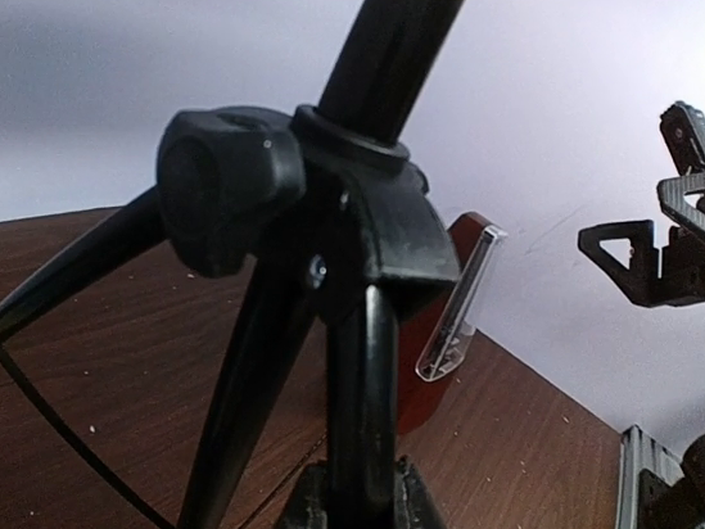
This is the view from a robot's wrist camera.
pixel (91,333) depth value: 12.7 inches
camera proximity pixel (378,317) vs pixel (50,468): Pixel (378,317)
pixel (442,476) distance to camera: 13.9 inches
